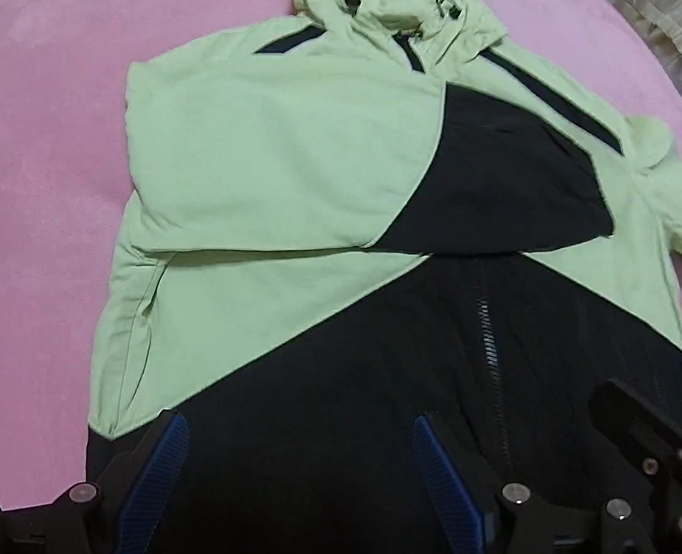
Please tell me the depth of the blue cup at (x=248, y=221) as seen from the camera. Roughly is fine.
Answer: not in view
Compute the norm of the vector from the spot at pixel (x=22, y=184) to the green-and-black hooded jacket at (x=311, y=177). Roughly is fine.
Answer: 27 centimeters
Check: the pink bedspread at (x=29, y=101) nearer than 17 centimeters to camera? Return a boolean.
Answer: false
